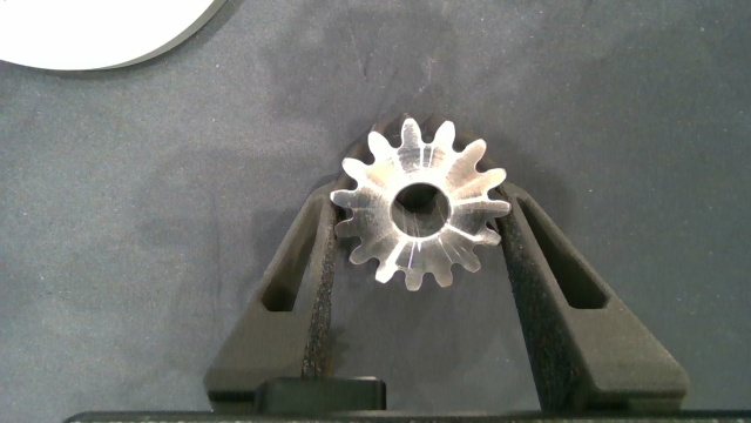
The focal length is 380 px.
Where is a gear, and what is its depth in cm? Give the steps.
Position in the image: (439, 221)
Opposite edges: (397, 271), (447, 121)
Span in the image = sqrt((447 - 397)**2 + (271 - 121)**2) = 158 px
Real span ~ 4.3 cm
Depth = focal length * real span / span in the image = 380 * 4.3 / 158 = 10.3 cm
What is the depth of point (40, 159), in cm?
13.3
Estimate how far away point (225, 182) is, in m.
0.14
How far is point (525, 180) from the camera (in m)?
0.14
